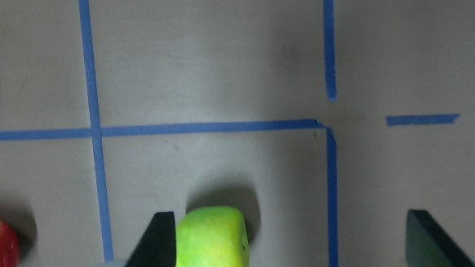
Operator: In this wrist-cam shot, is the green apple near [210, 233] on the left or the right side of the fingers?
Robot: left
Operator: How far in the gripper's pointing direction does the green apple near [210, 233] lie beyond the fingertips? Use metres.
Robot: 0.168 metres
